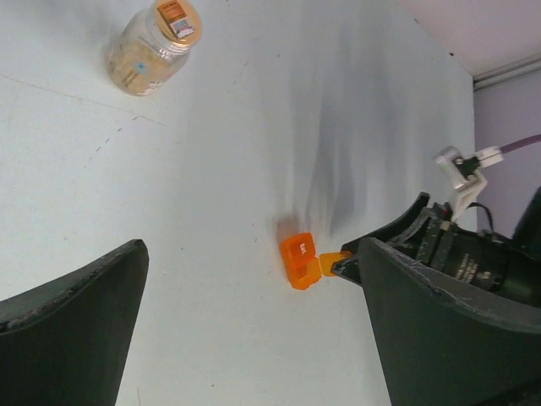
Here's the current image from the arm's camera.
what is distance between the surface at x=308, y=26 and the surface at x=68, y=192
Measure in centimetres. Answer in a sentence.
The real-world distance between the surface at x=308, y=26 and the surface at x=68, y=192 is approximately 38.5 cm.
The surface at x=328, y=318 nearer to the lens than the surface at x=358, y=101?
yep
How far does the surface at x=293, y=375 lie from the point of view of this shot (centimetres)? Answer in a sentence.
The surface at x=293, y=375 has a depth from the camera of 41.5 cm.
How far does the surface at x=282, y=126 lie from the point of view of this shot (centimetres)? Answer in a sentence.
Looking through the camera, the surface at x=282, y=126 is about 44.8 cm away.
